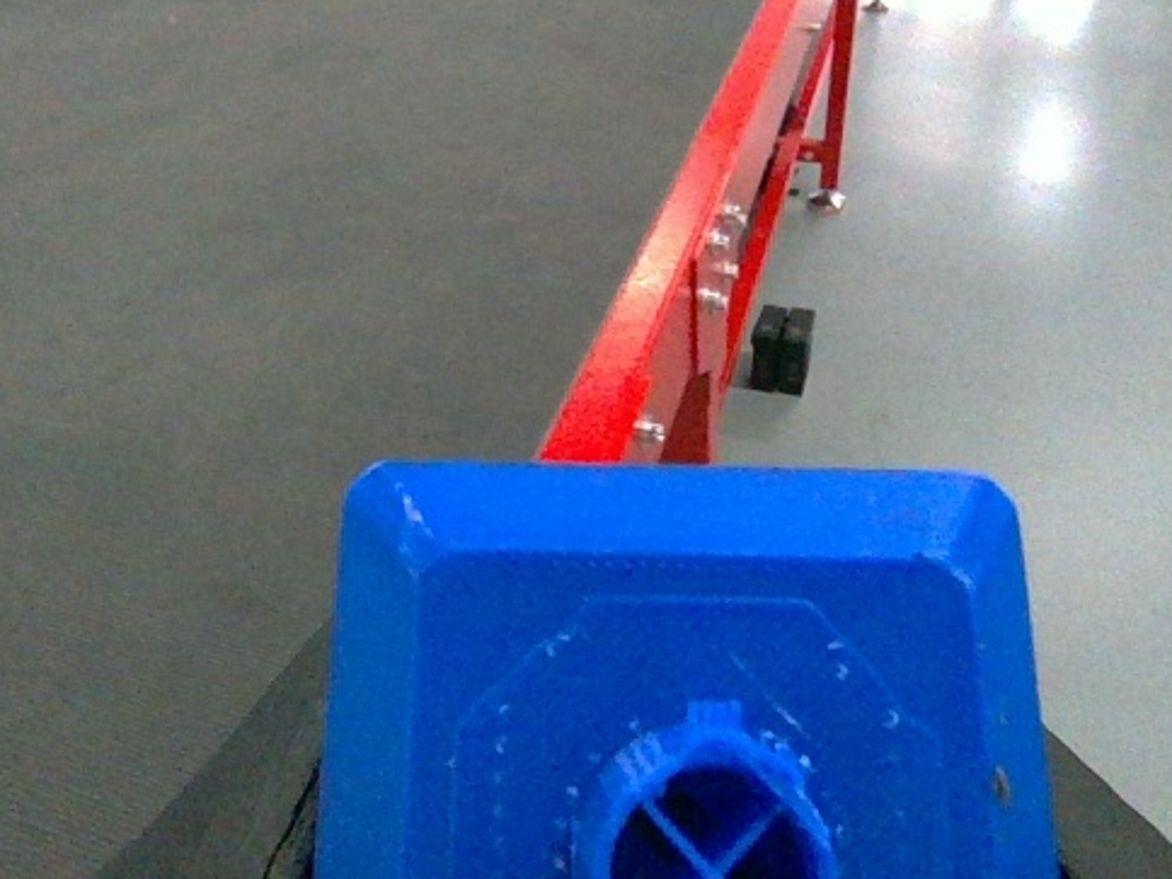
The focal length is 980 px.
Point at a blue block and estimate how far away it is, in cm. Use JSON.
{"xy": [630, 693], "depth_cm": 6.3}
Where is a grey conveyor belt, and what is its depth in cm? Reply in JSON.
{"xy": [180, 214], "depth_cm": 71.2}
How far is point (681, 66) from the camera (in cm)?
86.4
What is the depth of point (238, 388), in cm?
53.7
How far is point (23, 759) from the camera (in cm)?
36.2
